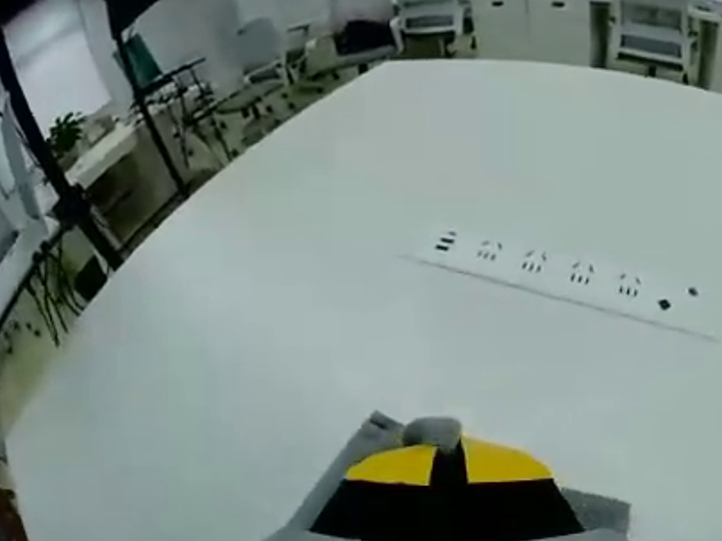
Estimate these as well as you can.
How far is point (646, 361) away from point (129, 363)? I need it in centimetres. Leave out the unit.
51.3

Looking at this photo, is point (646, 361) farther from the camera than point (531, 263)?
no

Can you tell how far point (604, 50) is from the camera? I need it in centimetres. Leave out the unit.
180.8

